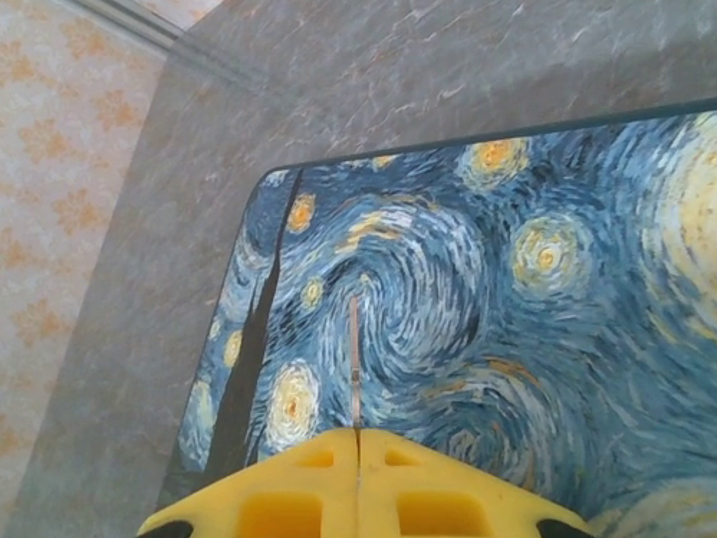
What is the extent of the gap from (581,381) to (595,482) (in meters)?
0.01

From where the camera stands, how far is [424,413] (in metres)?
0.11

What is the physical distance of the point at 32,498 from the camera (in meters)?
0.58

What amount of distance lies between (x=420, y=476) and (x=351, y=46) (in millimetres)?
303

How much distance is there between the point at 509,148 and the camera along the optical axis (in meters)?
0.11

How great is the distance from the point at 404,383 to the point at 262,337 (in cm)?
6.1

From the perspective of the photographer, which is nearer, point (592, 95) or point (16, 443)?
point (592, 95)

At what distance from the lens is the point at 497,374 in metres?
0.10

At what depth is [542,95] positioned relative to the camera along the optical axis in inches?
8.10

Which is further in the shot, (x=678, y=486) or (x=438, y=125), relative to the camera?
(x=438, y=125)

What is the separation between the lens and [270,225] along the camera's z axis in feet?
0.57

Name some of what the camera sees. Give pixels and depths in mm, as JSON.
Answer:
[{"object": "key", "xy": [354, 364], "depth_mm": 127}]

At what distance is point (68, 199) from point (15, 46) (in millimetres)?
187

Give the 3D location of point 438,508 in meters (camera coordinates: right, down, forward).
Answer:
(0.010, 0.031, 0.073)

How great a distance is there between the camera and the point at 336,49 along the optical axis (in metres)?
0.35

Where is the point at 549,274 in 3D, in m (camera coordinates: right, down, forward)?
(0.032, 0.001, 0.094)

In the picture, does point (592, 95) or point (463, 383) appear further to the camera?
point (592, 95)

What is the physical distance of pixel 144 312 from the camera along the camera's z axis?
480mm
